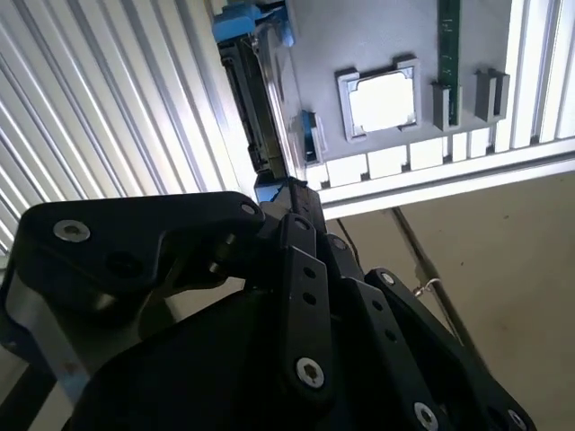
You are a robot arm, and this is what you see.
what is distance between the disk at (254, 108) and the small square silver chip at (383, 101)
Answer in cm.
I'd say 16.4 cm.

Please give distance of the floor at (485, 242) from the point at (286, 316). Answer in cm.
They're about 137.5 cm apart.

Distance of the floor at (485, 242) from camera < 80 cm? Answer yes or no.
No

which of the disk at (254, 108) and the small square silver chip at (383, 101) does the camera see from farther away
The small square silver chip, by depth.

